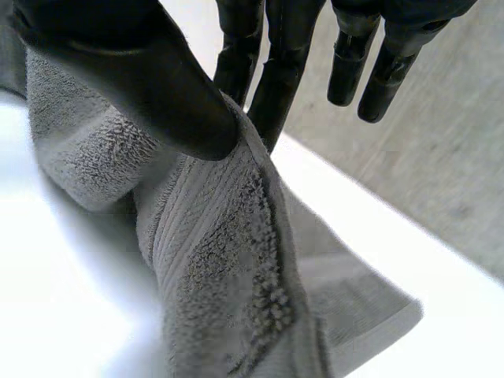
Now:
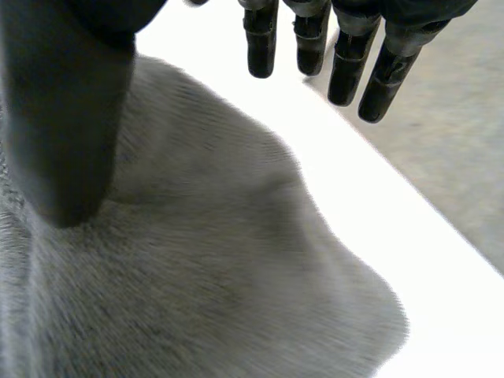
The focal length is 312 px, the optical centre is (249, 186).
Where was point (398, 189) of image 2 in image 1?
[305, 159]
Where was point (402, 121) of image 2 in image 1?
[301, 105]
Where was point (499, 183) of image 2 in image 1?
[379, 138]
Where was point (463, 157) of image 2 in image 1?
[351, 123]
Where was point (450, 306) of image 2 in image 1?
[350, 237]
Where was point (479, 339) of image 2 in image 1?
[374, 255]
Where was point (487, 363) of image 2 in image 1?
[380, 270]
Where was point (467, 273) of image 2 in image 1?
[365, 212]
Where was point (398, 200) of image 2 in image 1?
[305, 167]
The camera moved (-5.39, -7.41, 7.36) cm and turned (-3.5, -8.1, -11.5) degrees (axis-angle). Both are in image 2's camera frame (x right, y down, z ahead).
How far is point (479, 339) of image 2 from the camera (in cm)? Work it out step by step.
Match in image 1: (374, 255)
Lens distortion: small
With the camera's turn undone = (374, 255) rotated by (3.5, 8.1, 11.5) degrees = (410, 268)
Parallax in y = 268 - 339 = -71 px
Pixels from centre = 268 - 186 = 82 px
Depth = (focal length · move down - pixels from centre · move ahead) / parallax = (312 · (-7.41) - 82 · 7.36) / (-71) = (-2311.92 - 603.52) / (-71) = -2915.44 / (-71) = 41.1 cm
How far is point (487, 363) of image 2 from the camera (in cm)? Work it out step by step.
Match in image 1: (380, 270)
Lens distortion: small
With the camera's turn undone = (380, 270) rotated by (3.5, 8.1, 11.5) degrees = (413, 285)
Parallax in y = 285 - 363 = -78 px
Pixels from centre = 285 - 186 = 99 px
Depth = (focal length · move down - pixels from centre · move ahead) / parallax = (312 · (-7.41) - 99 · 7.36) / (-78) = (-2311.92 - 728.64) / (-78) = -3040.56 / (-78) = 39.0 cm
